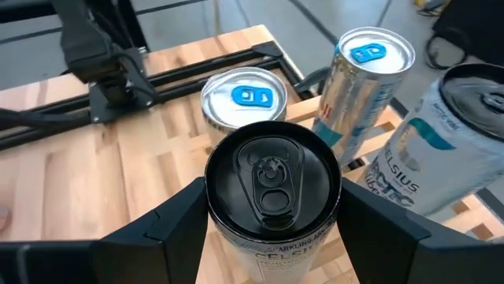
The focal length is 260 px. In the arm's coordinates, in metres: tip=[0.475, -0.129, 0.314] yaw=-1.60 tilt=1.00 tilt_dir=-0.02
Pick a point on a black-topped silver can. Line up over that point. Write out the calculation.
Black-topped silver can: at (272, 185)
Spot straight below the gripper: (273, 186)
Offset right in the picture ≈ -0.002 m
Offset up in the picture ≈ -0.007 m
Picture right, in the arm's axes = (cos(yaw), sin(yaw)) = (cos(-1.60), sin(-1.60)) = (-0.029, -1.000)
Picture up, in the arm's axes = (-sin(yaw), cos(yaw)) = (1.000, -0.029)
Move = offset right × picture right + offset up × picture up = -0.002 × (-0.029, -1.000) + (-0.007) × (1.000, -0.029) = (-0.007, 0.002) m
New position = tip + move = (0.475, -0.129) + (-0.007, 0.002) = (0.468, -0.127) m
Length of the move = √((-0.007)² + 0.002²) = 0.007 m
Lined up before the move (within 0.02 m)? 0.007 < 0.02, so yes
